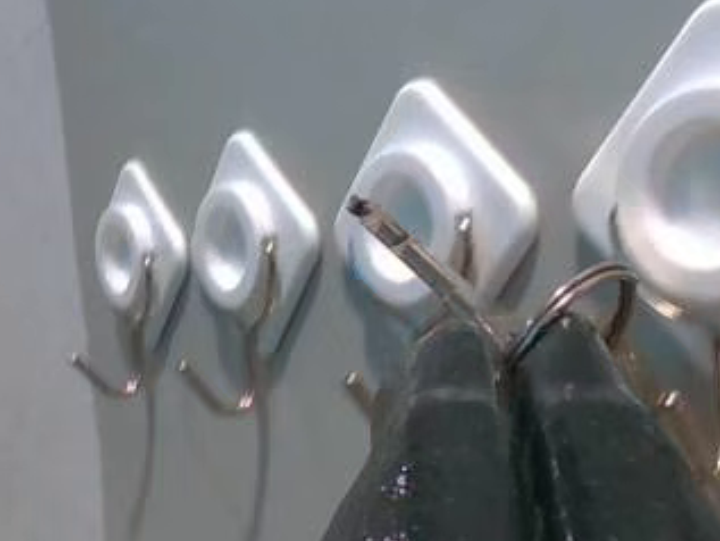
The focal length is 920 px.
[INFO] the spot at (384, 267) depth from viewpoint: 18.6 centimetres.
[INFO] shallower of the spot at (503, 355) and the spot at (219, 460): The spot at (503, 355).
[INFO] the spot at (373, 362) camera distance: 19.7 centimetres.
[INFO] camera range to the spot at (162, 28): 26.6 centimetres.
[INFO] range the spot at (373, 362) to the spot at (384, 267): 2.3 centimetres.
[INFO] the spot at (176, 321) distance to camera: 27.0 centimetres.
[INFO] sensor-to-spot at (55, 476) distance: 36.1 centimetres.
